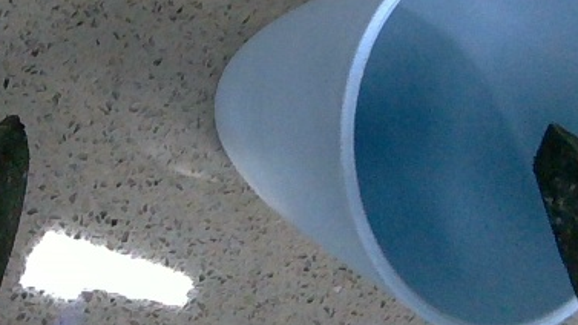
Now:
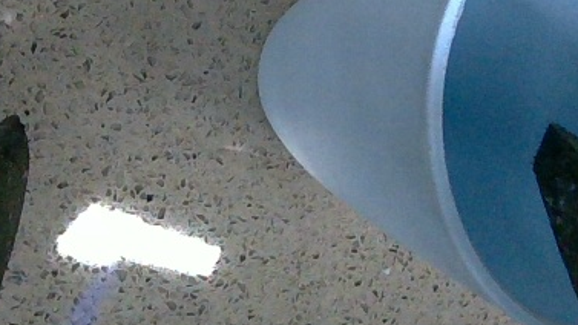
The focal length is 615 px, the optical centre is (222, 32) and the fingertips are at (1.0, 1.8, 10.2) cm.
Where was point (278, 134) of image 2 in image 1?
[233, 161]
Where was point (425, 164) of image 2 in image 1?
[341, 188]
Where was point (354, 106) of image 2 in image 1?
[289, 138]
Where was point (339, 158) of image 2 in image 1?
[281, 183]
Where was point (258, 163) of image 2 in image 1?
[215, 188]
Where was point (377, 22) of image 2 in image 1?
[307, 64]
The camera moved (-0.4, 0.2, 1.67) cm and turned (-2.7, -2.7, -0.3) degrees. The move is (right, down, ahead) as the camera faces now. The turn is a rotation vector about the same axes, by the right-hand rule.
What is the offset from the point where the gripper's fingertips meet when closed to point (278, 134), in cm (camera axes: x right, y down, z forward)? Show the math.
In image 1: (233, 161)
Lens distortion: small
With the camera's turn undone = (233, 161) rotated by (2.7, 2.7, 0.3) degrees = (261, 131)
Shift in x = 261 − 278 = -17 px
Pixels from centre = 261 − 222 = 39 px
Depth = (focal length × move right − pixels from centre × move ahead) ÷ shift = (615 × (-0.4) − 39 × 1.67) ÷ (-17) = (-246 − 65.13) ÷ (-17) = -311.13 ÷ (-17) = 18.3 cm
Right of the camera = (x − centre x) × depth ÷ focal length = (278 − 222) × 18.3 ÷ 615 = 1.7 cm
Down from the camera = (y − centre y) × depth ÷ focal length = (134 − 32) × 18.3 ÷ 615 = 3.0 cm
From the fingertips = (right, down, depth) − fingertips = (1.7, 3.0, 18.3) − (1.0, 1.8, 10.2) = (0.7, 1.2, 8.1) cm
Between the fingers? no
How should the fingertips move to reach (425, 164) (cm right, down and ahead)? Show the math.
In image 1: (341, 188)
Lens distortion: small
With the camera's turn undone = (341, 188) rotated by (2.7, 2.7, 0.3) degrees = (369, 160)
Shift in x = 369 − 425 = -56 px
Pixels from centre = 369 − 222 = 147 px
Depth = (focal length × move right − pixels from centre × move ahead) ÷ shift = (615 × (-0.4) − 147 × 1.67) ÷ (-56) = (-246 − 245.49) ÷ (-56) = -491.49 ÷ (-56) = 8.8 cm
Right of the camera = (x − centre x) × depth ÷ focal length = (425 − 222) × 8.8 ÷ 615 = 2.9 cm
Down from the camera = (y − centre y) × depth ÷ focal length = (164 − 32) × 8.8 ÷ 615 = 1.9 cm
From the fingertips = (right, down, depth) − fingertips = (2.9, 1.9, 8.8) − (1.0, 1.8, 10.2) = (1.9, 0.1, -1.4) cm
Between the fingers? yes
